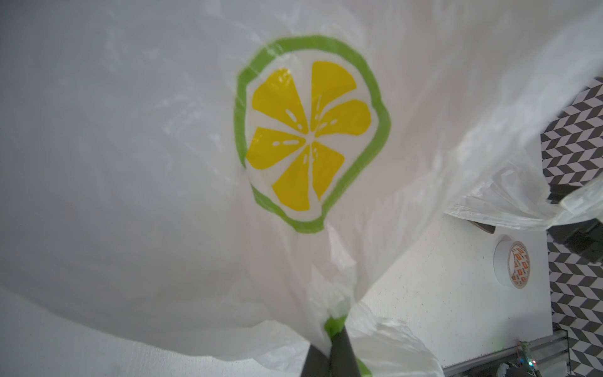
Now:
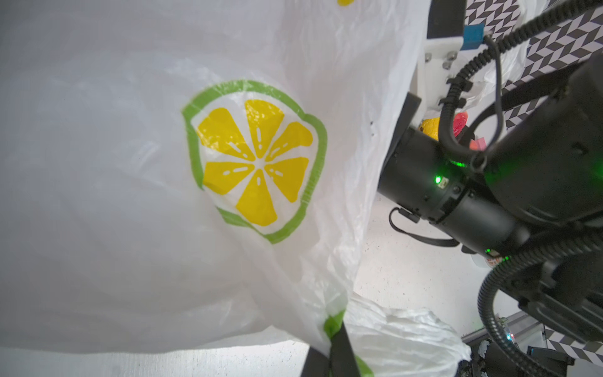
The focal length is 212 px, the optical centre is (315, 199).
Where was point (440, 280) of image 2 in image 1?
[461, 295]
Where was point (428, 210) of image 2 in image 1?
moved
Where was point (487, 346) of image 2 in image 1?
[507, 369]
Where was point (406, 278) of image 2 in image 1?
[426, 288]
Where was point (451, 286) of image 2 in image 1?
[472, 302]
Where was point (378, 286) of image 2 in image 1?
[396, 293]
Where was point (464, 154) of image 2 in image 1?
moved
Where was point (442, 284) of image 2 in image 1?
[463, 299]
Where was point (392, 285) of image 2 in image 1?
[411, 294]
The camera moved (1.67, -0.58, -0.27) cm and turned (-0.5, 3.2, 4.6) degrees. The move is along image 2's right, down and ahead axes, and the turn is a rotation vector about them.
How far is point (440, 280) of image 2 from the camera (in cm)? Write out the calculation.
Match in image 1: (461, 295)
Lens distortion: small, but non-square pixels can throw off triangulation
Estimated depth: about 39.1 cm
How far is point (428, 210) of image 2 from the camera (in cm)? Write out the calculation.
Match in image 1: it moved, so can't triangulate
Estimated depth: about 15.3 cm
